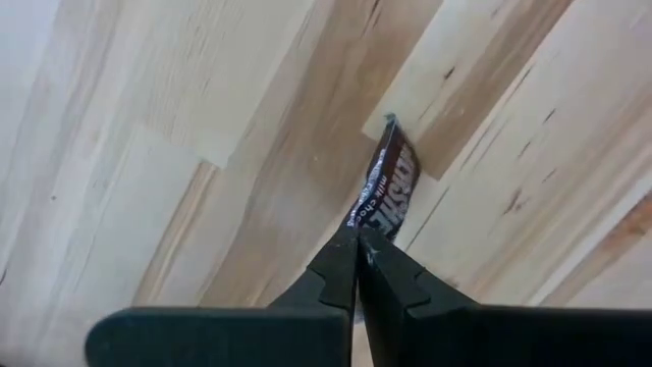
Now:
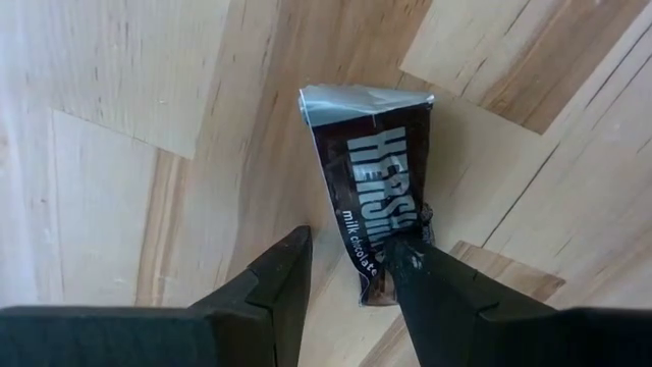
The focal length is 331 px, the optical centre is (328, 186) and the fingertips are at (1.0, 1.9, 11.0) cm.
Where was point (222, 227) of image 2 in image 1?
[230, 219]
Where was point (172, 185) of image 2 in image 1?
[203, 186]
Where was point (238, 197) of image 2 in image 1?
[247, 202]
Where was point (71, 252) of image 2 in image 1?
[109, 228]
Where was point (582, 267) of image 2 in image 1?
[469, 275]
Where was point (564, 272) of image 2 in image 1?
[460, 277]
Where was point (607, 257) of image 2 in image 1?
[480, 269]
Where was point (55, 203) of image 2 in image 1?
[113, 186]
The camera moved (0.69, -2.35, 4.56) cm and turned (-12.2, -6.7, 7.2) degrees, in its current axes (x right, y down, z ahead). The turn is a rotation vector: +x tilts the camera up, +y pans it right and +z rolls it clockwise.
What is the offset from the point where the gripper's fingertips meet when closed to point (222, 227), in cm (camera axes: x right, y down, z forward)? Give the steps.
Match in image 1: (230, 219)
Lens distortion: small
Corrected for the turn = (230, 219) rotated by (12.2, 6.7, -7.2) degrees = (271, 158)
Disparity in y = 158 − 227 = -69 px
Pixels from centre = 158 − 186 = -28 px
Depth = (focal length × move down − pixels from centre × move ahead) / disparity = (331 × (-2.35) − (-28) × 4.56) / (-69) = (-777.85 − (-127.68)) / (-69) = -650.17 / (-69) = 9.4 cm
Right of the camera = (x − centre x) × depth / focal length = (222 − 328) × 9.4 / 331 = -3.0 cm
Down from the camera = (y − centre y) × depth / focal length = (227 − 186) × 9.4 / 331 = 1.2 cm
From the fingertips = (right, down, depth) − fingertips = (-3.0, 1.2, 9.4) − (1.0, 1.9, 11.0) = (-4.0, -0.7, -1.6) cm
Would closing now pinch that exact spot? maybe
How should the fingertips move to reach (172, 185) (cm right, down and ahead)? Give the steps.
Match in image 1: (203, 186)
Lens distortion: small
Corrected for the turn = (203, 186) rotated by (12.2, 6.7, -7.2) degrees = (240, 129)
Disparity in x = 240 − 172 = 68 px
Pixels from centre = 240 − 328 = -88 px
Depth = (focal length × move right − pixels from centre × move ahead) / disparity = (331 × 0.69 − (-88) × 4.56) / 68 = (228.39 − (-401.28)) / 68 = 629.67 / 68 = 9.3 cm
Right of the camera = (x − centre x) × depth / focal length = (172 − 328) × 9.3 / 331 = -4.4 cm
Down from the camera = (y − centre y) × depth / focal length = (185 − 186) × 9.3 / 331 = 0.0 cm
From the fingertips = (right, down, depth) − fingertips = (-4.4, 0.0, 9.3) − (1.0, 1.9, 11.0) = (-5.4, -1.9, -1.7) cm
Would closing now pinch that exact spot? no
